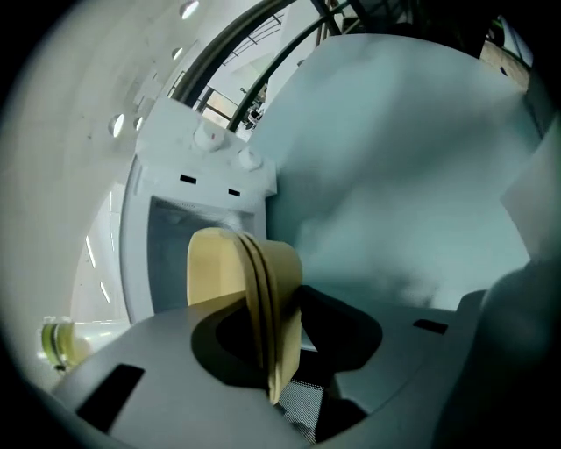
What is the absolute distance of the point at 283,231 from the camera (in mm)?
291

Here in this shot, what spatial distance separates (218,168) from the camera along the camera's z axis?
0.18 metres

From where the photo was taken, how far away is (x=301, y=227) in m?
0.27

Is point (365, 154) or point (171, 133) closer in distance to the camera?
point (171, 133)

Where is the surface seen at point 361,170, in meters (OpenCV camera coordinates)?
(0.140, -0.095, 0.205)

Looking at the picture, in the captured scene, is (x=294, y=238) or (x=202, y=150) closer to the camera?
(x=202, y=150)

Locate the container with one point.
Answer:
[241,281]

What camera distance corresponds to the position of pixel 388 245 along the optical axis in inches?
6.86

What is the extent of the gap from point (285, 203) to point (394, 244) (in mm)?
224

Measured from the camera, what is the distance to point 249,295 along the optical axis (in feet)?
0.24

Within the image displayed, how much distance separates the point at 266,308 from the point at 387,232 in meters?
0.21

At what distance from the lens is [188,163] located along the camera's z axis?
142 mm

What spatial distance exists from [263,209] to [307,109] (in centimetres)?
29.2

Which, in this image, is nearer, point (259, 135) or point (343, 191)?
point (343, 191)

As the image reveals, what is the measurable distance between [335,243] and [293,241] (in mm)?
87

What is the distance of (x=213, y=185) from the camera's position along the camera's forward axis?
0.18 m

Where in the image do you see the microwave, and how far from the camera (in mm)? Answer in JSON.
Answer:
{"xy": [210, 188], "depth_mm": 175}

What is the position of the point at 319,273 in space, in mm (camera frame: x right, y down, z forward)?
(70, 93, 237)

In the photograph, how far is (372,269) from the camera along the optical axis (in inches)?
7.26
